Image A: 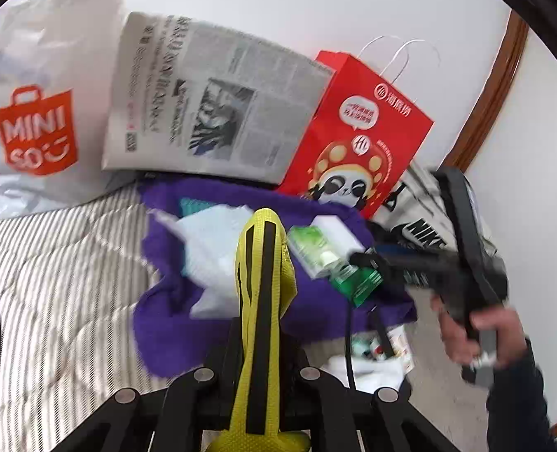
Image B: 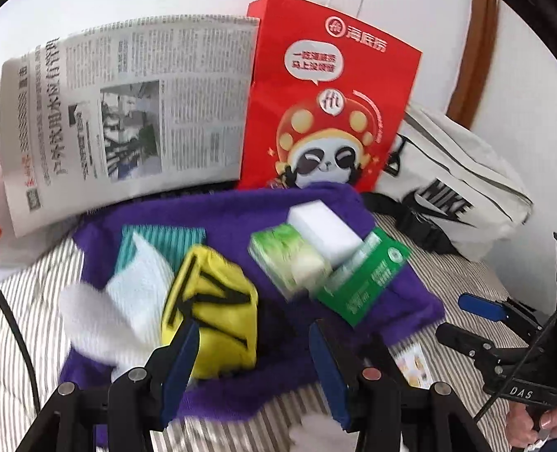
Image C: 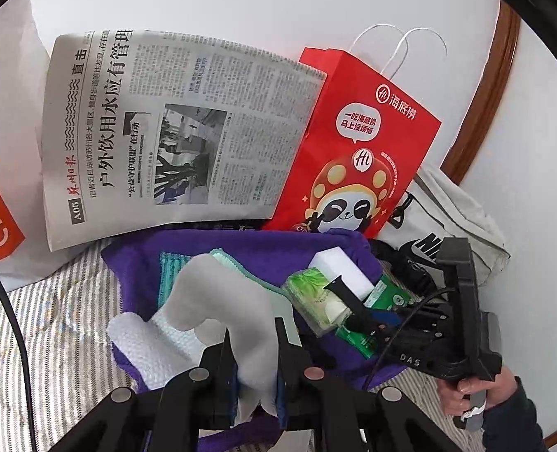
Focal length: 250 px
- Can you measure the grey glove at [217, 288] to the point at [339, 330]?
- 229 mm
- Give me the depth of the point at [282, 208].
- 335 mm
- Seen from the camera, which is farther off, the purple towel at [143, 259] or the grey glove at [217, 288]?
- The purple towel
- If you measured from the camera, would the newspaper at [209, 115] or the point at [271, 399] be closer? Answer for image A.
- The point at [271, 399]
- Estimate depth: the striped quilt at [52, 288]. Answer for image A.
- 158 mm
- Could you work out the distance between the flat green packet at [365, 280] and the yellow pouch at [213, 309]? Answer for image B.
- 163 mm
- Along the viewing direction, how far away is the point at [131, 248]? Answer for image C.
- 219 mm
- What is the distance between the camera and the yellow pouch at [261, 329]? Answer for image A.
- 80 mm
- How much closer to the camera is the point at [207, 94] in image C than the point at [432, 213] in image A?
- 255 mm
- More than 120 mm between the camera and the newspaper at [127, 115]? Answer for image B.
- Yes
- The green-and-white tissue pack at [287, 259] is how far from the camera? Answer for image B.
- 244 mm
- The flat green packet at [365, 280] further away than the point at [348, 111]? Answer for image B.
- No
